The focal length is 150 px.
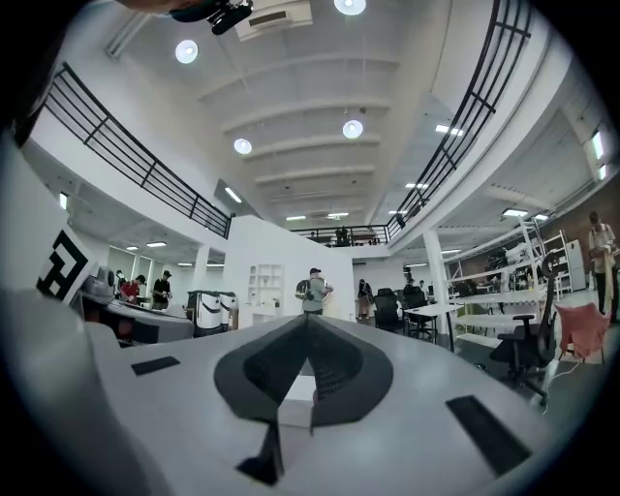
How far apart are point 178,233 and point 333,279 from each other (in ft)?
12.904

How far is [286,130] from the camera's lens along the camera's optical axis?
13.519 ft

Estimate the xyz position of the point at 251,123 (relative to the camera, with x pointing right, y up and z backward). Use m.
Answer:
(-1.904, 3.957, -3.747)

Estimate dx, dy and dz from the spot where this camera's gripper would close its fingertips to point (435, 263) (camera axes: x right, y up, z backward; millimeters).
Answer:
(2673, -346, -2433)

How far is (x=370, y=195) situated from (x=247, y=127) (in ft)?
18.846

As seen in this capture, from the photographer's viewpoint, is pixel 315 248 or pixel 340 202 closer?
pixel 315 248

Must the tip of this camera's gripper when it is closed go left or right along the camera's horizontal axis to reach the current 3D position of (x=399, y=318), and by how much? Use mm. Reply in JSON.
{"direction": "right", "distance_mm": 1892}

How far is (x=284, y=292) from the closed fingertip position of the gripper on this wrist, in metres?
3.786

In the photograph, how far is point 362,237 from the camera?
18.027 feet

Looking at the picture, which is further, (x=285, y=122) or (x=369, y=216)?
(x=369, y=216)

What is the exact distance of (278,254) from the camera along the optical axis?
13.139ft

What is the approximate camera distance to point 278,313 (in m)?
3.274

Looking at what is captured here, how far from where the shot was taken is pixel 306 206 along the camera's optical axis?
816.0 cm

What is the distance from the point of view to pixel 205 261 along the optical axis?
11.291 feet

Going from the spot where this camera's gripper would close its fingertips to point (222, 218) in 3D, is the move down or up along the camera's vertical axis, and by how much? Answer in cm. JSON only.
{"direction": "up", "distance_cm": 99.8}

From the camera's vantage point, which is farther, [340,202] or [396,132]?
[340,202]

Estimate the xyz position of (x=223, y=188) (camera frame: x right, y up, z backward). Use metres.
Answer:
(-3.680, 2.414, -5.452)

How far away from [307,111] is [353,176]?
334.5 cm

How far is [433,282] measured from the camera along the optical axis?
2548 mm

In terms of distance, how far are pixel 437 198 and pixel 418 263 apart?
459.9 cm

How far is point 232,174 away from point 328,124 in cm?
378.2

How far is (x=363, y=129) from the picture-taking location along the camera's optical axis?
4.011 m

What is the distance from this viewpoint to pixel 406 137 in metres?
3.008

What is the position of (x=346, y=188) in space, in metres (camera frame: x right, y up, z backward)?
(1.761, 2.763, -6.730)

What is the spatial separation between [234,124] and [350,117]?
3637 millimetres
